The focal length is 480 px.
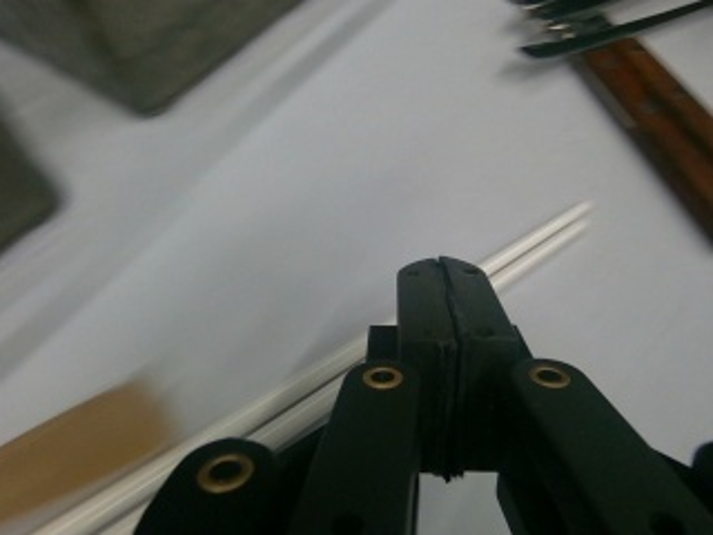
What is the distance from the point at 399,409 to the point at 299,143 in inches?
5.25

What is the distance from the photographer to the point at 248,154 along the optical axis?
0.568 ft

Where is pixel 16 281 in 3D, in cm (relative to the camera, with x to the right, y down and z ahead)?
(-9.9, 0.4, 14.8)

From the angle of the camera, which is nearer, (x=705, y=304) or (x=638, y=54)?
(x=705, y=304)

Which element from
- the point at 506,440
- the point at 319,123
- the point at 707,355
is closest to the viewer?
the point at 506,440

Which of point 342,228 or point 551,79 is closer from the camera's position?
point 342,228

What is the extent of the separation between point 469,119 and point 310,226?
0.077 metres

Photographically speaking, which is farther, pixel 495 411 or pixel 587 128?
pixel 587 128

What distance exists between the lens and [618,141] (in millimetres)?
178

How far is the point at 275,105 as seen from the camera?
18.5 centimetres

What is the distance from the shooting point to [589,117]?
185 mm

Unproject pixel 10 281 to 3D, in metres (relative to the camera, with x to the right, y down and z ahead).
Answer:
(-0.101, 0.004, 0.148)

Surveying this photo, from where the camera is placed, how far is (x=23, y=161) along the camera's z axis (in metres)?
0.142

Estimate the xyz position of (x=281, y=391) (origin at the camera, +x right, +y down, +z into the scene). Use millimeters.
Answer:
(-20, 33, 131)

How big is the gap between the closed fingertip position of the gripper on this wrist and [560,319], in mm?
53

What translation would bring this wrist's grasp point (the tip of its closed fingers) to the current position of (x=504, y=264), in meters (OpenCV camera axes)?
(0.029, -0.008, 0.040)

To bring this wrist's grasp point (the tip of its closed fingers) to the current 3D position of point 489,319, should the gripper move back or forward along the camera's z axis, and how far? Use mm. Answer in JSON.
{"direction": "back", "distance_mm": 37}

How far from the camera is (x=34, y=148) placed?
0.569 ft

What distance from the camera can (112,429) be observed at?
0.126m

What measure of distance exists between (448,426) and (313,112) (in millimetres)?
143

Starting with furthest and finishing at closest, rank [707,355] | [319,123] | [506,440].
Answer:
1. [319,123]
2. [707,355]
3. [506,440]

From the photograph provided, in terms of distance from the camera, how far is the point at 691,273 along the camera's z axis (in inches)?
5.89

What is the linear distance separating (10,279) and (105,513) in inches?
2.99

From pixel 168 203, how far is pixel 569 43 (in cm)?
16.8

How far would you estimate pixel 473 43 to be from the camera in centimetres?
20.7

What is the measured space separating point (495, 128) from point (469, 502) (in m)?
0.132

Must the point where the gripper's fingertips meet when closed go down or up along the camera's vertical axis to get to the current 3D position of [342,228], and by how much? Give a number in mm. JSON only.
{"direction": "up", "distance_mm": 19}
